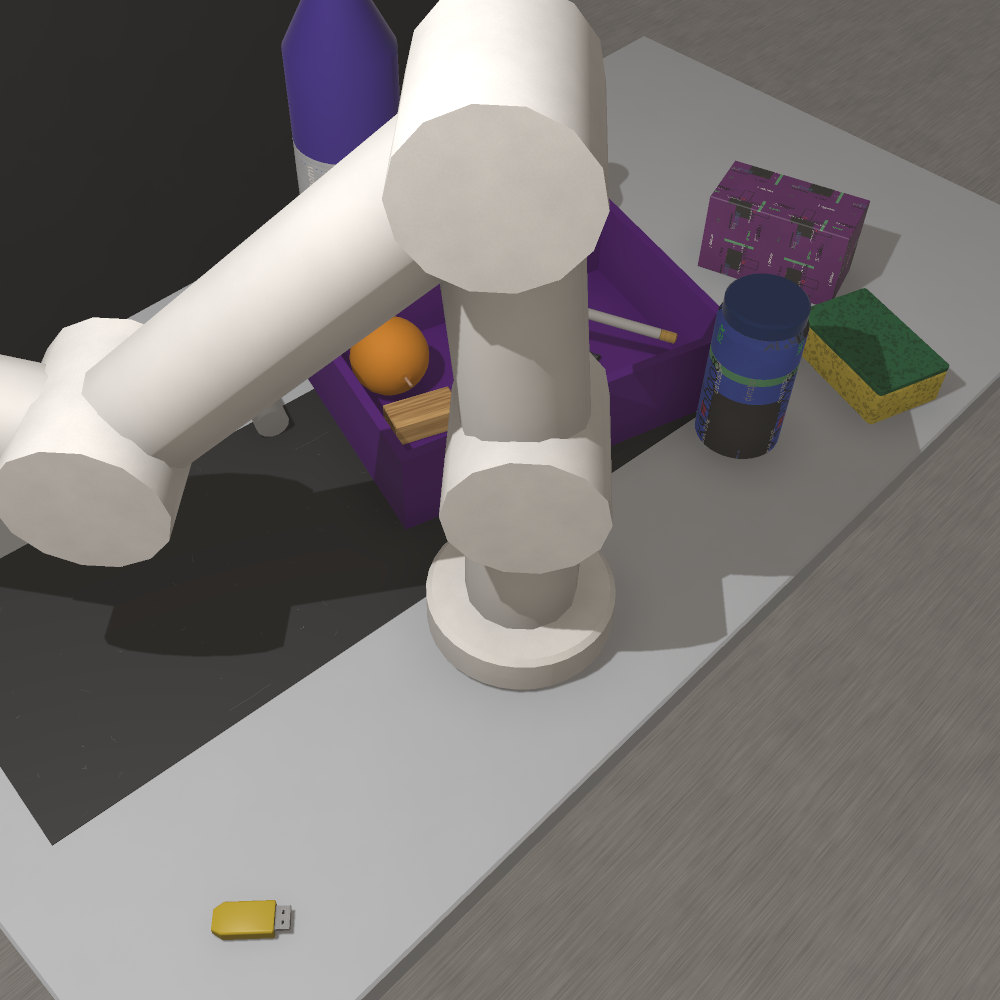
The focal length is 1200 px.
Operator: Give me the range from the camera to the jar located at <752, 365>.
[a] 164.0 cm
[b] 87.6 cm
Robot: b
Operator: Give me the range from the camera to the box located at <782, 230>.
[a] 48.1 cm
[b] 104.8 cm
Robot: b
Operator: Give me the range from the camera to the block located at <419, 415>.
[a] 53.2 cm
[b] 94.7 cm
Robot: b
